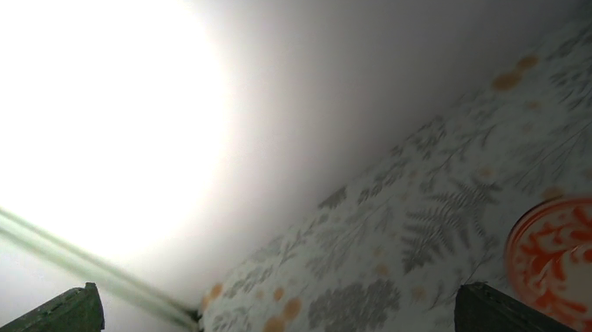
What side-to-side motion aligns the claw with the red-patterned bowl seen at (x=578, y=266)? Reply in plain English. Around 25.8 cm to the right.
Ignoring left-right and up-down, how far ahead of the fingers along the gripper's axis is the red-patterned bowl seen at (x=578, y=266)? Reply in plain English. Looks like 18.4 cm.
